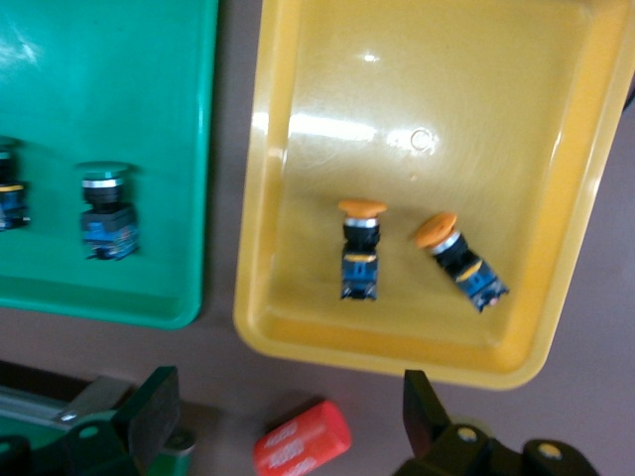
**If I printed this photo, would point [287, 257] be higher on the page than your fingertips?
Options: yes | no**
yes

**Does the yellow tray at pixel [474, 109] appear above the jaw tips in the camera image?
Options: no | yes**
yes

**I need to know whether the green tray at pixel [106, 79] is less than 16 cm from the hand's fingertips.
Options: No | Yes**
No

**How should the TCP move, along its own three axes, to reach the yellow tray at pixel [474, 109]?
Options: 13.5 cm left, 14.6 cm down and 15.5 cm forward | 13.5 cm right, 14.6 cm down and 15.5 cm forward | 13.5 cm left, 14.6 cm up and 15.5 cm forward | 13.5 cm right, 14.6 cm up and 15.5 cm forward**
13.5 cm right, 14.6 cm up and 15.5 cm forward

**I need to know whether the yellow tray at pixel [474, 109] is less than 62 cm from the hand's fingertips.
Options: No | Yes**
Yes

